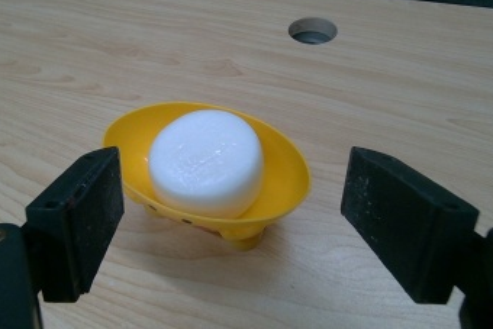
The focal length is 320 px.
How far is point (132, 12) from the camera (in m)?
0.40
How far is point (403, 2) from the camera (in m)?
0.35
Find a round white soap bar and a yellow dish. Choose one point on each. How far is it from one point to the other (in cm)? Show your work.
Round white soap bar: pixel (206, 152), depth ≈ 17.2 cm
Yellow dish: pixel (131, 134), depth ≈ 21.0 cm
Gap across the image ≈ 5.2 cm
Depth gap = 21.0 - 17.2 = 3.8 cm
Straight-line distance = √(gap across the image² + depth gap²) = √(5.2² + 3.8²) = 6.4 cm
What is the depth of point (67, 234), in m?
0.07
